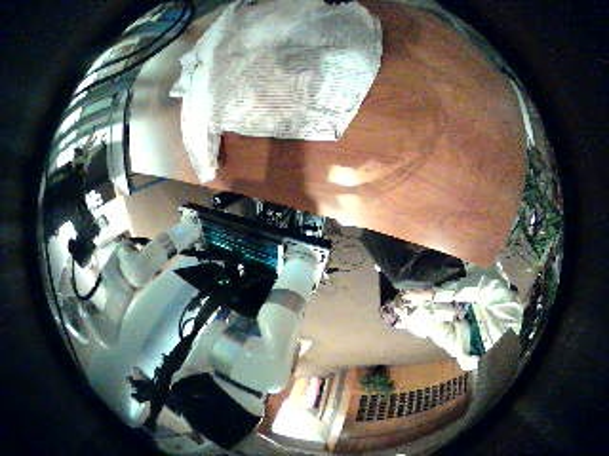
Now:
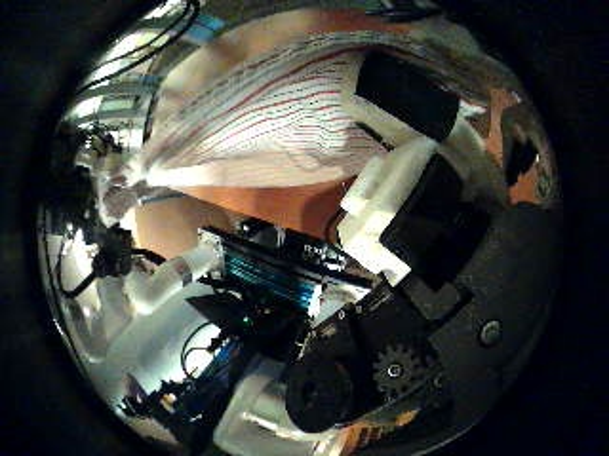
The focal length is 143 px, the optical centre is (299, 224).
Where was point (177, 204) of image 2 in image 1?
[161, 190]
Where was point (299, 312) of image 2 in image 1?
[268, 272]
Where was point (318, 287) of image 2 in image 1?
[280, 248]
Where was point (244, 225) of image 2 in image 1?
[216, 198]
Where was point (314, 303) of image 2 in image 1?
[280, 263]
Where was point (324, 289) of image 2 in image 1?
[285, 250]
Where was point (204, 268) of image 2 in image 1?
[187, 241]
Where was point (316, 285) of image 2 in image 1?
[279, 246]
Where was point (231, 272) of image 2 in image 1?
[211, 243]
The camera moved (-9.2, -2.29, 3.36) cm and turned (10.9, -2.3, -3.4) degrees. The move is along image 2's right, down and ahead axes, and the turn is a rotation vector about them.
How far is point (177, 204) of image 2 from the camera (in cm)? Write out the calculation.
Same point in image 1: (161, 190)
Lens distortion: too large to triangulate
Depth by eye ≈ 160.5 cm
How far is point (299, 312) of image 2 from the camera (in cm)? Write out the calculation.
Same point in image 1: (268, 272)
Lens distortion: too large to triangulate
Depth by eye ≈ 41.0 cm
